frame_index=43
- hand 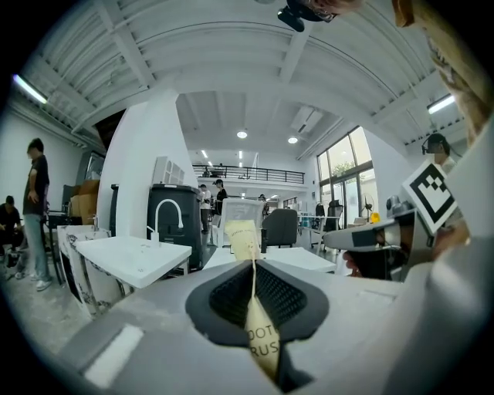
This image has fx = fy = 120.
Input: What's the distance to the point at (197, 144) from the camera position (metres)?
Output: 5.67
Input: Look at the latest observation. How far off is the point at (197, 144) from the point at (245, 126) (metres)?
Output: 2.72
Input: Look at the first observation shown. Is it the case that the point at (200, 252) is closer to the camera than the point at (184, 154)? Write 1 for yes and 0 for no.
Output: 1
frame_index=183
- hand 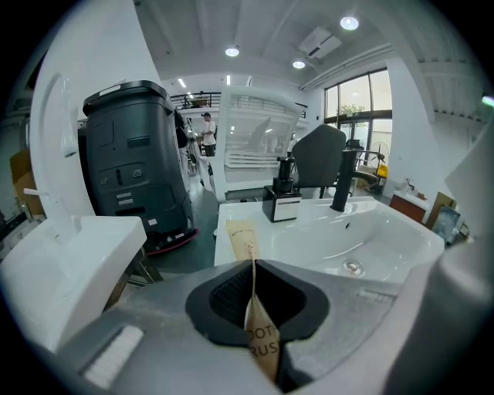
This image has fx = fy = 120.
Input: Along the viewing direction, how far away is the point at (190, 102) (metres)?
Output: 3.96
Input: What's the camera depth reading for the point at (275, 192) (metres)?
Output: 0.23
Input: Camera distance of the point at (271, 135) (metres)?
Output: 0.57
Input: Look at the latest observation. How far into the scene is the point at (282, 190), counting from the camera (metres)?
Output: 0.23
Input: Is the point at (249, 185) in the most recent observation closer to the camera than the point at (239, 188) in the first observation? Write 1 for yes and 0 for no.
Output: 1
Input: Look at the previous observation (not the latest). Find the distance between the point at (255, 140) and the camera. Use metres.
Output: 5.96
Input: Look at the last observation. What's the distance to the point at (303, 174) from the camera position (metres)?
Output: 0.69
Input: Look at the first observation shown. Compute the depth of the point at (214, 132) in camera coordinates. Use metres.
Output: 5.59
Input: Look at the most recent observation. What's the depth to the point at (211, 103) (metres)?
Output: 4.19
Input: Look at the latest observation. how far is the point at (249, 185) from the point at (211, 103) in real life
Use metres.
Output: 5.79
